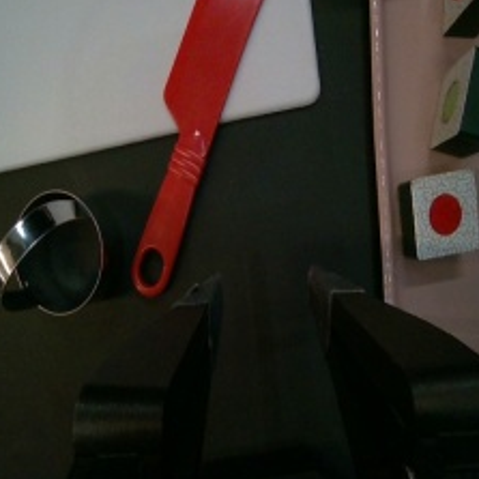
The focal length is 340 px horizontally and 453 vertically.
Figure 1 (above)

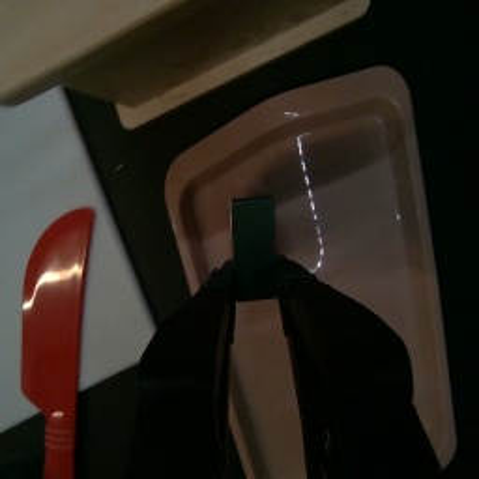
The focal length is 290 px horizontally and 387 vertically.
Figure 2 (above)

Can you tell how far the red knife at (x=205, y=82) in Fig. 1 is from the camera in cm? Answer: 21.8 cm.
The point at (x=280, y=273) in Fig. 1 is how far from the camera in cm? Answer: 22.0 cm.
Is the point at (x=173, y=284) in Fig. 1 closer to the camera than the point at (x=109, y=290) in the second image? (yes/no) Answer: No.
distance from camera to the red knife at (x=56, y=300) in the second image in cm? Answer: 19.2 cm.
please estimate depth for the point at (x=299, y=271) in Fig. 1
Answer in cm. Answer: 21.9 cm.
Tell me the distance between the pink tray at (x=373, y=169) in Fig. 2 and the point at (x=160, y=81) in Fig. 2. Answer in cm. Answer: 12.9 cm.
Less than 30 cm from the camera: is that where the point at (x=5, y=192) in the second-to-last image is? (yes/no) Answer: Yes.
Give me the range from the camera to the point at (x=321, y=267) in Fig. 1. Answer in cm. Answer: 21.8 cm.
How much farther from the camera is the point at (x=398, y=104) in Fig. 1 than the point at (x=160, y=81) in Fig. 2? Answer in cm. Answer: 6.8 cm.
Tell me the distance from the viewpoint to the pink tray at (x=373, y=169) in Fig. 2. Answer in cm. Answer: 17.9 cm.
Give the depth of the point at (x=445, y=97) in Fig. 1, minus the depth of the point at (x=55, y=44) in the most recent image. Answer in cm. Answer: 12.7 cm.
